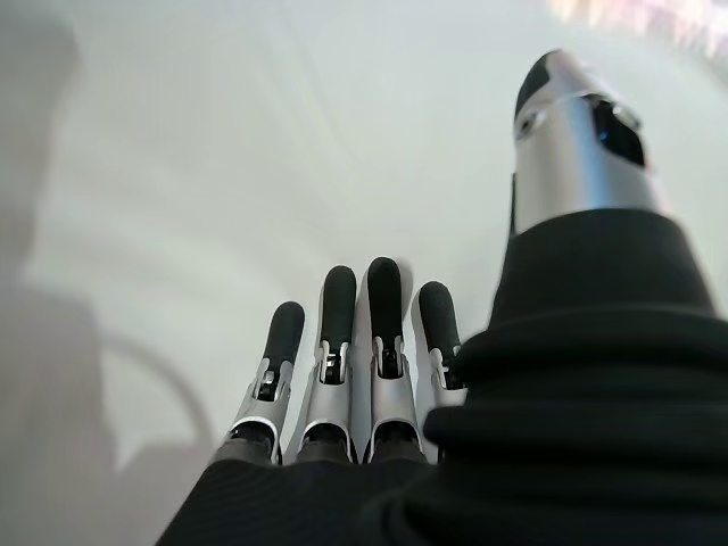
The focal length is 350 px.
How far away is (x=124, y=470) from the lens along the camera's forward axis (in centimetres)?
13.6
